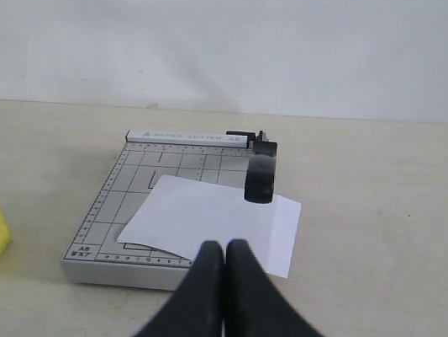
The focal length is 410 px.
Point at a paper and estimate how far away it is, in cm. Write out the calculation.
Location: (184, 213)
Endpoints: (139, 208), (294, 238)
Size in pixels = √((294 - 139)² + (238 - 208)²) = 158 px
Real size ≈ 17.1 cm
Distance from the camera = focal length × real size / size in pixels = 410 × 17.1 / 158 = 44.4 cm
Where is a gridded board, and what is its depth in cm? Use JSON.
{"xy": [95, 259], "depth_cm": 40.1}
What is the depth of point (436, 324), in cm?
38.3
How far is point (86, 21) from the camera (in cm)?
64.6
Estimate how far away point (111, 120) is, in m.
0.685
